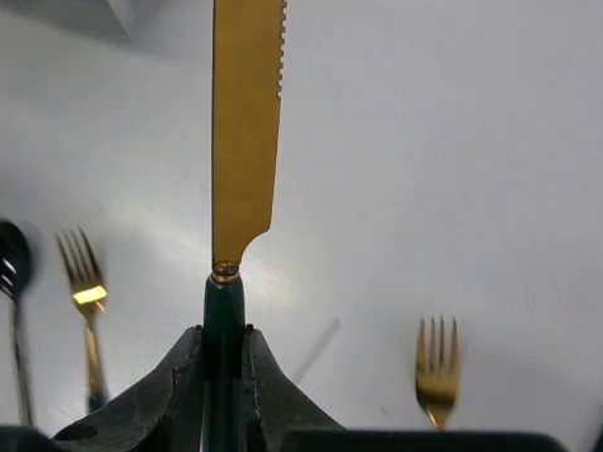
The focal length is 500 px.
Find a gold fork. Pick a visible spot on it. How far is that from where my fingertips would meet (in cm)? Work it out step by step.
Where the fingertips would meet: at (223, 342), depth ≈ 14.9 cm
Gold fork: at (436, 378), depth ≈ 28.6 cm
Forward = object depth − fingertip depth = 28.6 − 14.9 = 13.7 cm
Right of the fingertips ≈ 11.8 cm
Down from the fingertips ≈ 3.8 cm
Total distance = √(forward² + right² + down²) = √(13.7² + 11.8² + 3.8²) = 18.5 cm
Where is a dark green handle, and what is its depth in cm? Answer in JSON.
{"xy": [224, 302], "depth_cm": 13.1}
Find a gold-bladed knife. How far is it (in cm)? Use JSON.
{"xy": [249, 3], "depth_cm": 9.8}
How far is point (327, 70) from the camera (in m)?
0.335
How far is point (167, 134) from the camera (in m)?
0.348
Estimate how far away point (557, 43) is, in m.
0.311
